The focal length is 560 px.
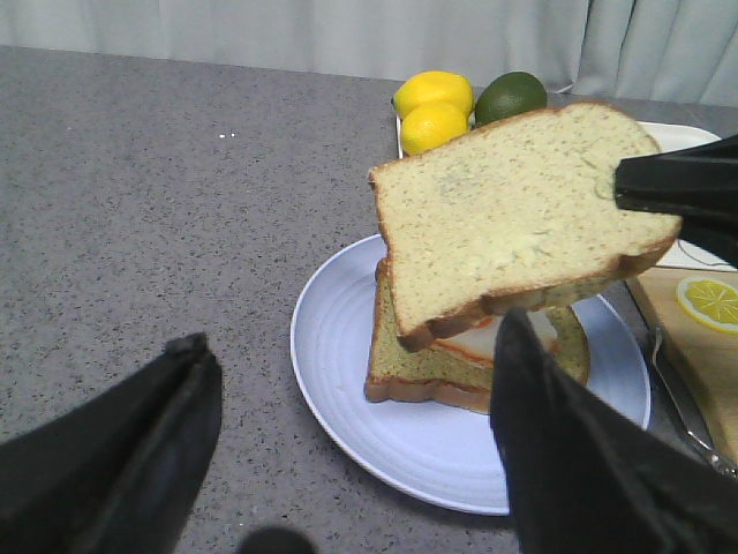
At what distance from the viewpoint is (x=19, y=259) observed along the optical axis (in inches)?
16.66

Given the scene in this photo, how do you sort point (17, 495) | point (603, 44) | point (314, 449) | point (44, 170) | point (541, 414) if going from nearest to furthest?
point (17, 495) < point (541, 414) < point (314, 449) < point (44, 170) < point (603, 44)

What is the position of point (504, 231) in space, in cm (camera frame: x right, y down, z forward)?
(6.4, -1.0, 27.1)

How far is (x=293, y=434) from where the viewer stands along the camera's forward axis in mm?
334

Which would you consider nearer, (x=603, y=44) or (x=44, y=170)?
(x=44, y=170)

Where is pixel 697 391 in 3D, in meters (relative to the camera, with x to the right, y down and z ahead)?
(0.213, 0.091, 0.371)

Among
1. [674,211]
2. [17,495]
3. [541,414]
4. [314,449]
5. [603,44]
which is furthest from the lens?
[603,44]

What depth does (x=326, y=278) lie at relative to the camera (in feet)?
1.320

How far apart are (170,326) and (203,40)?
1.472 feet

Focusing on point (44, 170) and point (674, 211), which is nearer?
point (674, 211)

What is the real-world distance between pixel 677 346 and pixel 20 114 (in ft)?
2.086

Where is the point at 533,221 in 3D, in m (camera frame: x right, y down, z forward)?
(0.078, -0.014, 0.269)

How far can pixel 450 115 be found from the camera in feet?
1.829

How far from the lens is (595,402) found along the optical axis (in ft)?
0.280

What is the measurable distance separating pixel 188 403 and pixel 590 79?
2.517 ft

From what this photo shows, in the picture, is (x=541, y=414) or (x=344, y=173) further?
(x=344, y=173)

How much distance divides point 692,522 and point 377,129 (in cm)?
59.0

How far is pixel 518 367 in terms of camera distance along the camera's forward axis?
0.334 ft

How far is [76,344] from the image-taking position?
368 mm

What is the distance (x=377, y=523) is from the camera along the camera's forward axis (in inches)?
11.81

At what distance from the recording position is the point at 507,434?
0.348 feet

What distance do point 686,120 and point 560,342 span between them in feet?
1.629

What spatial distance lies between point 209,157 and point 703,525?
54.3 cm
